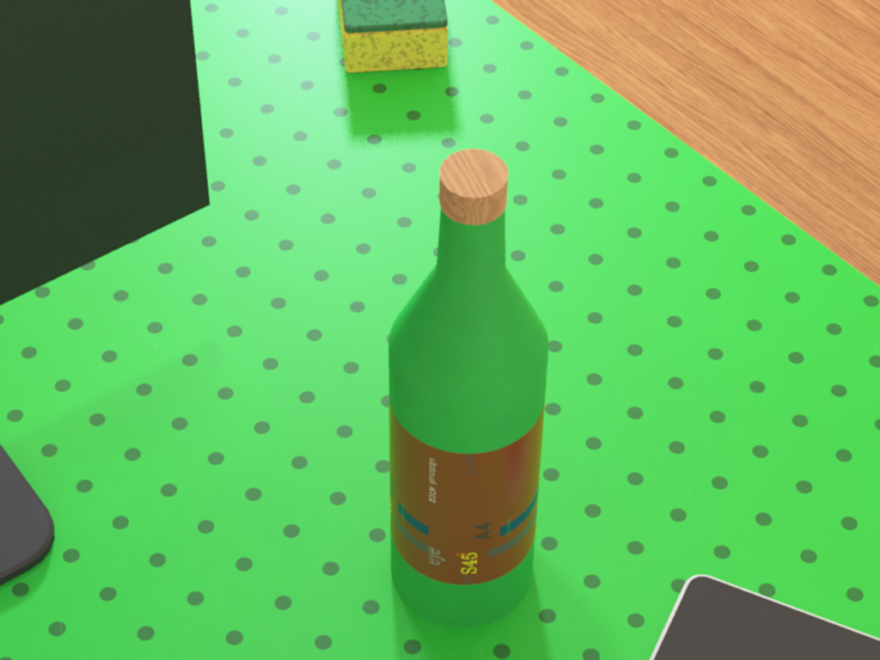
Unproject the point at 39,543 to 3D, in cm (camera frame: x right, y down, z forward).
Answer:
(-21.4, 11.4, 121.8)

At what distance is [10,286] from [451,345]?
27.1 cm

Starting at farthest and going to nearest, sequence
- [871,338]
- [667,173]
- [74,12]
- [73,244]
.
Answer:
1. [667,173]
2. [871,338]
3. [73,244]
4. [74,12]

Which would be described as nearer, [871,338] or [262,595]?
[262,595]

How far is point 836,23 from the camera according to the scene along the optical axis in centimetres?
249.9

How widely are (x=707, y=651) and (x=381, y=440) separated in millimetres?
223

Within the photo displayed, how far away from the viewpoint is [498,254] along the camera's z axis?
1.020 meters

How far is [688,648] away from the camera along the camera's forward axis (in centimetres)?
118.2

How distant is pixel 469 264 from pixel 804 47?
153.1 cm

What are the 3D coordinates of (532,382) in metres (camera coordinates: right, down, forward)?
(0.043, 0.025, 1.066)

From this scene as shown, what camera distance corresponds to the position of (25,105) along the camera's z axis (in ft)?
3.636

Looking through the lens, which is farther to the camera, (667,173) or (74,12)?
(667,173)

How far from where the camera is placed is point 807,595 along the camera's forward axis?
1.214 m

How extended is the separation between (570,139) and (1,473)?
422mm

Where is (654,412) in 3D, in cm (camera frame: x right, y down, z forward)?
(12.1, 4.7, 129.3)

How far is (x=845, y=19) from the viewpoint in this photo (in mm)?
2504

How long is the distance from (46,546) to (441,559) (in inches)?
8.68

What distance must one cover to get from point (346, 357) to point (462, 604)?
196 mm

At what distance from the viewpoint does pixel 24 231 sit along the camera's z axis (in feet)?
3.826

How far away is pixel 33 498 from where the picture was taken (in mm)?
1238

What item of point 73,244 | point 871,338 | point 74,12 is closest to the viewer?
point 74,12

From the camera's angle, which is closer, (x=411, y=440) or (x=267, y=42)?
(x=411, y=440)

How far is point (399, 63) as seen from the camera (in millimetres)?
1469
